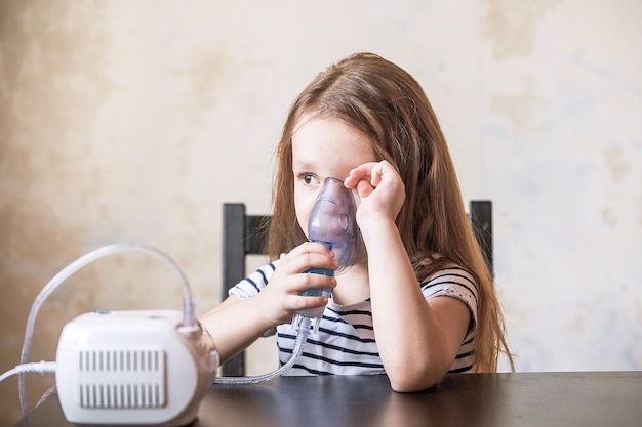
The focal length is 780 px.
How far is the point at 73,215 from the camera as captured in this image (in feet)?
6.59

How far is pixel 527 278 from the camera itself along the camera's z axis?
6.73 feet

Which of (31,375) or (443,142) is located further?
(31,375)

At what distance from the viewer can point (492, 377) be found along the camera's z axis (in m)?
0.78

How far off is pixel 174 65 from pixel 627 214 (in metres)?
1.25

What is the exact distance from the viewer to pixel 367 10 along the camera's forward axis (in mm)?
2033

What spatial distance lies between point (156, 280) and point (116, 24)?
0.67 metres

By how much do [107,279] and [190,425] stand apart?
1504 mm

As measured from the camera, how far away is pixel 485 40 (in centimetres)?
205

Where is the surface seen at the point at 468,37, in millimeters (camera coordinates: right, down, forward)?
(384, -460, 2047)

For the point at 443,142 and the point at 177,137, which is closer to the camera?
the point at 443,142

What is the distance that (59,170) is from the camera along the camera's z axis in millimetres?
2010

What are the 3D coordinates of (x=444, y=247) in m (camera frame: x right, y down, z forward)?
(0.18, 0.05, 1.17)

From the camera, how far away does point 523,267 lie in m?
2.05

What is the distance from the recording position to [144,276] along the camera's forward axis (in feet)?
6.63

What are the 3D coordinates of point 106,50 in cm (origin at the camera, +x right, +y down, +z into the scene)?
(-55, -42, 201)

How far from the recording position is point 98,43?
6.61 feet

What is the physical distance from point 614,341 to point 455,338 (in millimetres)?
1318

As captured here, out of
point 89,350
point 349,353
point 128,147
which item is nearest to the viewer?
point 89,350

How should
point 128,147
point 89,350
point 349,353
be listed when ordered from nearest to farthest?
point 89,350 < point 349,353 < point 128,147

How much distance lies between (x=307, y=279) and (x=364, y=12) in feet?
4.49

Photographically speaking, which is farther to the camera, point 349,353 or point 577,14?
point 577,14

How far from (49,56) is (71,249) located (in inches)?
19.6
